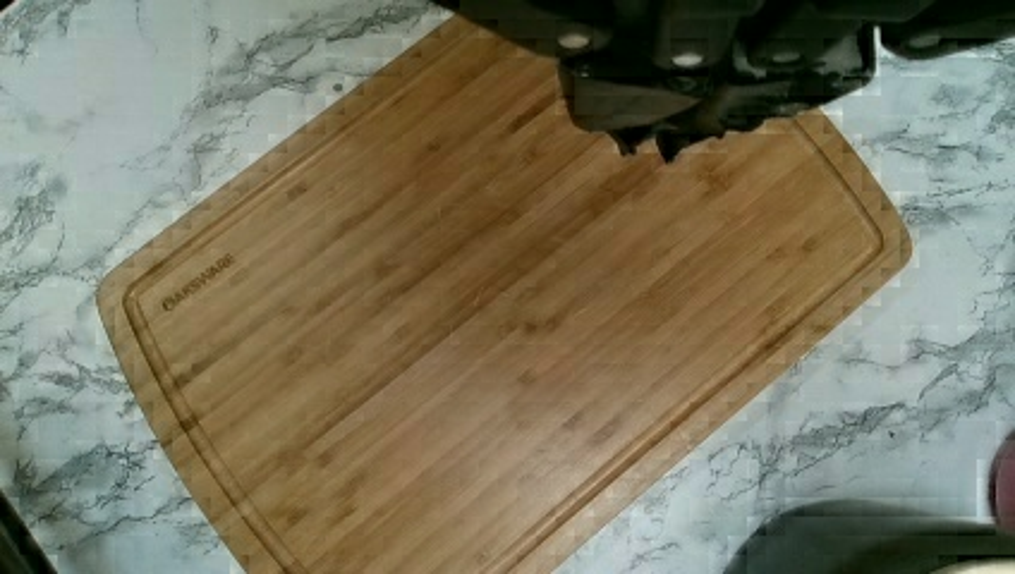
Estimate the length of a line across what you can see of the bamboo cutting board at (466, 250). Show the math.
Actual size ≈ 29.5 cm
Edges: (349, 94), (645, 488)
Size in the image = √((645 - 349)² + (488 - 94)²) = 493 px
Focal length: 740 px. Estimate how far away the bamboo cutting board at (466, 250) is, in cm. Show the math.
Depth = focal length · actual size / size in the image = 740 · 29.5 / 493 = 44.3 cm
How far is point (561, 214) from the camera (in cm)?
43.8
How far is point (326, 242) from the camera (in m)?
0.442
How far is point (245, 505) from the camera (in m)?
0.411
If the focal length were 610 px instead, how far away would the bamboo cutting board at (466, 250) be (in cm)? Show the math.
Depth = focal length · actual size / size in the image = 610 · 29.5 / 493 = 36.5 cm
